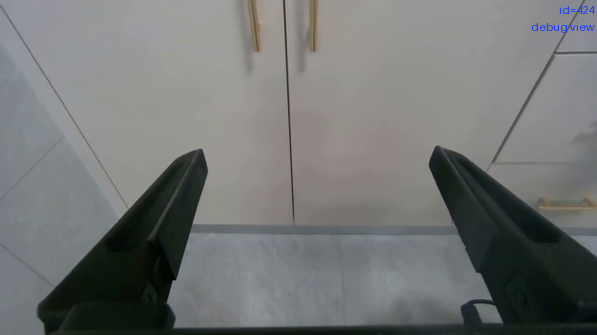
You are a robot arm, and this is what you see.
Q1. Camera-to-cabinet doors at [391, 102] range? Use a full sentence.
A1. The camera is separated from the cabinet doors at [391, 102] by 20.7 in.

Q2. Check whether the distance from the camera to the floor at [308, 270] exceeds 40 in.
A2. no

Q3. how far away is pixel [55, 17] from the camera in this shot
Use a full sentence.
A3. Pixel [55, 17] is at a depth of 17.3 in.

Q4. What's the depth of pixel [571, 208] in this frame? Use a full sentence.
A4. Along the camera's viewing axis, pixel [571, 208] is 27.4 in out.

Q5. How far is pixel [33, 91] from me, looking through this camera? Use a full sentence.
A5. Pixel [33, 91] lies at roughly 20.7 in from the camera.

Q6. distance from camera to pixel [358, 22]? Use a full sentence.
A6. Pixel [358, 22] is at a depth of 17.2 in.

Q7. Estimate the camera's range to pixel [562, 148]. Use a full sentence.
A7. From the lens, pixel [562, 148] is about 23.4 in away.

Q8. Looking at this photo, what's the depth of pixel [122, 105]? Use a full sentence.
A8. Pixel [122, 105] lies at roughly 21.2 in from the camera.

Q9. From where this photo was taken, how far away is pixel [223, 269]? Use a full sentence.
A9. The depth at pixel [223, 269] is 31.7 in.

